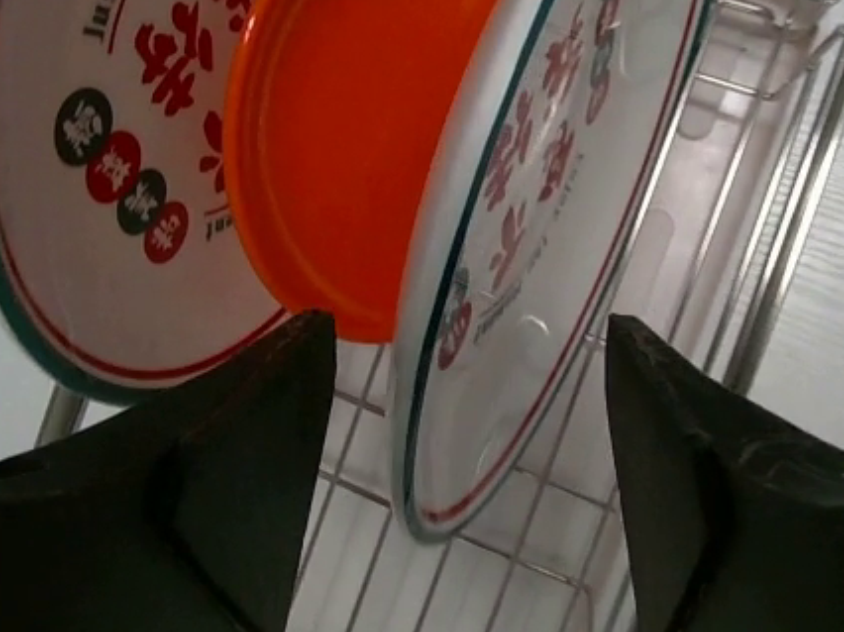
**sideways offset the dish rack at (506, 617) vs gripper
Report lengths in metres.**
For the fingers to line up with the dish rack at (506, 617), the hand should shift 0.010 metres right.

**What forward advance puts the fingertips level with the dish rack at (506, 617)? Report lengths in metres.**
To be level with the dish rack at (506, 617), the gripper must still advance 0.006 metres.

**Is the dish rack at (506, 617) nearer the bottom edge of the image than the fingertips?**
Yes.

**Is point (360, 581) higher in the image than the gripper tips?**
No.

